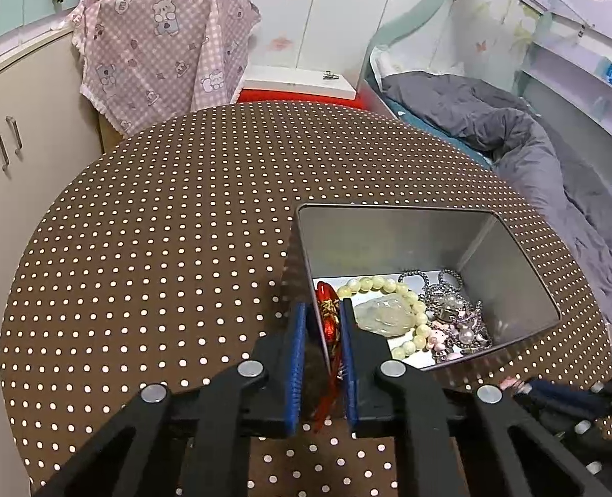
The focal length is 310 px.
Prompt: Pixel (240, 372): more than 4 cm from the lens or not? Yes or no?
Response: yes

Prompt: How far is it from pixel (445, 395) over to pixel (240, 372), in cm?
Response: About 5.5 cm.

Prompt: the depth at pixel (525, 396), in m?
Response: Roughly 0.129 m.

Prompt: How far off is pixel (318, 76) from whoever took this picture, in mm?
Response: 1470 mm.

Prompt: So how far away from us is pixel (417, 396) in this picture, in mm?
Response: I'd say 67 mm.

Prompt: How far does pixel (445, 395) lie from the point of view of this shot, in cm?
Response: About 7.1 cm from the camera.

